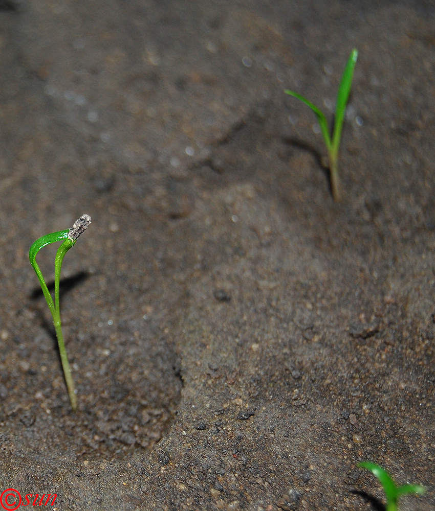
[request] Based on this photo, what's the distance between the curved green sprout at (x=51, y=303) and the narrow green leaf blade at (x=343, y=98)? (Unit: centimetres)
[reply] 8.0 cm
[request] How far does the narrow green leaf blade at (x=343, y=98) extend at its longest? (Unit: centimetres)
[reply] 2.4 cm
[request] I'd like the distance from the camera to the narrow green leaf blade at (x=343, y=98). (Unit: centimetres)
[reply] 15.9 cm
